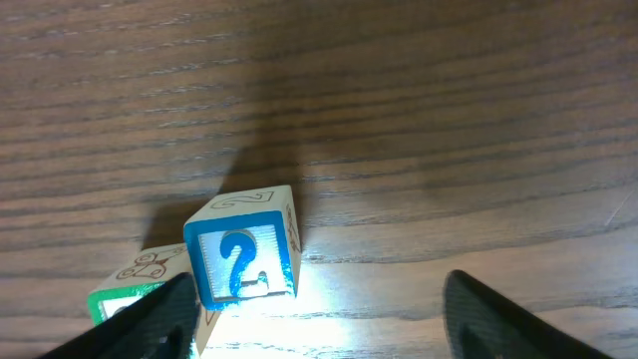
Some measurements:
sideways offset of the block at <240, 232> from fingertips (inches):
0.8 to the left
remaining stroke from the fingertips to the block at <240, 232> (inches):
0.2
